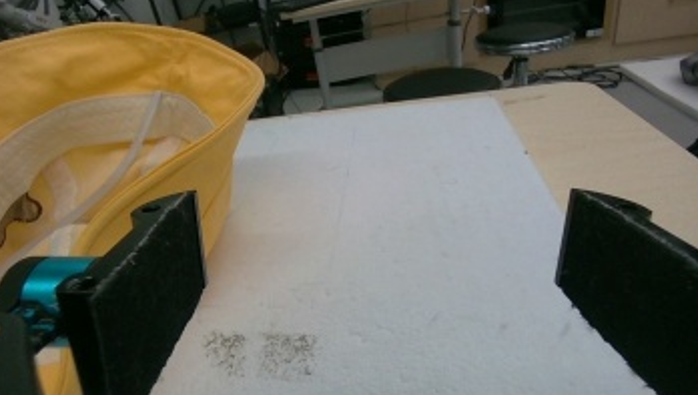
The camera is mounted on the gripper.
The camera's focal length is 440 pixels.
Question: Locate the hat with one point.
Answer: (61, 127)

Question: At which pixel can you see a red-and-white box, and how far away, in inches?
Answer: I don't see the red-and-white box anywhere in the frame.

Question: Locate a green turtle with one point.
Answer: I can't answer that: there isn't a green turtle in the photo.

